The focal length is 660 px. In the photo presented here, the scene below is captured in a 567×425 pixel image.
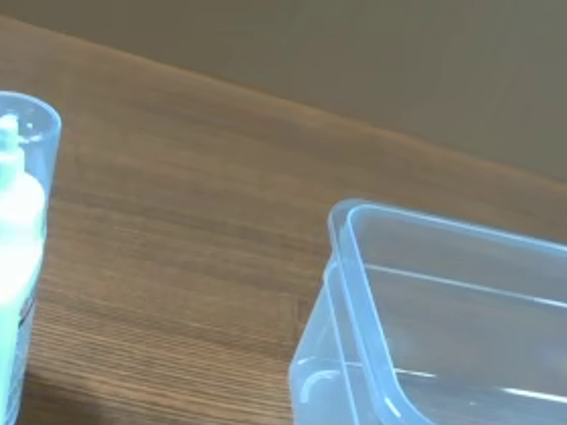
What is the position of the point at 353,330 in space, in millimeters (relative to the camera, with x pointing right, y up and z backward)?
(25, -42, -238)

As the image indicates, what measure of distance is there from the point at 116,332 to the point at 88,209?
0.322 ft

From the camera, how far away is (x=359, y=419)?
23.2cm

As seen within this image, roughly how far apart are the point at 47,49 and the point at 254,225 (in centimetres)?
25.2

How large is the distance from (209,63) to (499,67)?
0.875 feet

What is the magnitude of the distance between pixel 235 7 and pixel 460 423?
15.02 inches

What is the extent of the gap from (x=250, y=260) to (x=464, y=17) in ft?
1.044

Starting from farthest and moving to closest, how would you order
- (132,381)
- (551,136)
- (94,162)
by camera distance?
(551,136)
(94,162)
(132,381)

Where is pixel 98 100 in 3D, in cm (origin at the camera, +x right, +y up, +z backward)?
(-14.2, 8.6, -49.9)

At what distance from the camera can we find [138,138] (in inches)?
18.66

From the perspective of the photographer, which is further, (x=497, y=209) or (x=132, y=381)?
(x=497, y=209)

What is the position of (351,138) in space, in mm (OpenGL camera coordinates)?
(62, 68, -596)

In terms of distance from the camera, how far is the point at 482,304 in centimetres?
34.5

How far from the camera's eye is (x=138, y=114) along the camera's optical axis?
501 millimetres

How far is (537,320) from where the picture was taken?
35.5 cm

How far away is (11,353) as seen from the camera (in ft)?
0.716

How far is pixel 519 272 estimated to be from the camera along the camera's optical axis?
0.335m

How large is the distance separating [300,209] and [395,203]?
0.094 meters

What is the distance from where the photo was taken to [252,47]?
1.913 ft

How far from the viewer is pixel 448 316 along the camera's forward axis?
13.66 inches

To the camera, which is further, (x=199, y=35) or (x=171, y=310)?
(x=199, y=35)

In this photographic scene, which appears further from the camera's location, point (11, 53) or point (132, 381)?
point (11, 53)

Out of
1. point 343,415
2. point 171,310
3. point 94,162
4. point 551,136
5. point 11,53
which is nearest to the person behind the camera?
point 343,415
